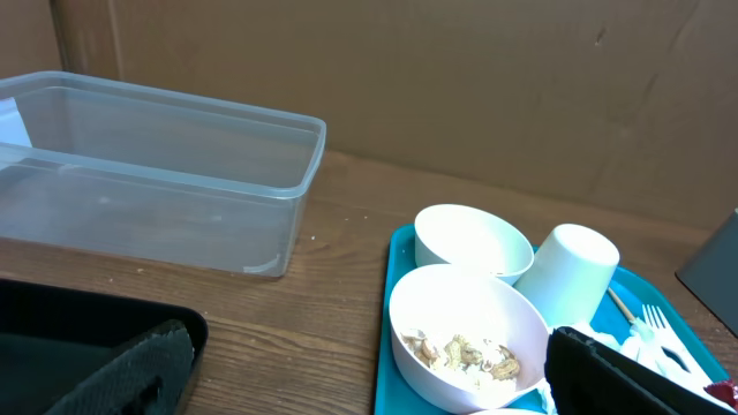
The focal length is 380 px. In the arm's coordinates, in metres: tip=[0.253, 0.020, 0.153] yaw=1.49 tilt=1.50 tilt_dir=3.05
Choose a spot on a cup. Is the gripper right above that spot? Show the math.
Cup: pixel (565, 283)
Going straight down, the gripper lands: below the image
Offset right in the image ≈ 0.192 m
Offset up in the image ≈ 0.181 m
Image right, in the arm's axes = (cos(yaw), sin(yaw)) = (cos(1.49), sin(1.49)) = (0.081, 0.997)
Image up, in the arm's axes = (-sin(yaw), cos(yaw)) = (-0.997, 0.081)
Move = offset right * image right + offset up * image up = 0.192 * (0.081, 0.997) + 0.181 * (-0.997, 0.081) = (-0.165, 0.206) m
Target = tip + move = (0.253, 0.020) + (-0.165, 0.206) = (0.088, 0.226) m
Length of the move = sqrt((-0.165)^2 + 0.206^2) = 0.264 m
Lined up (within 0.02 m)? 0.264 >= 0.02, so no
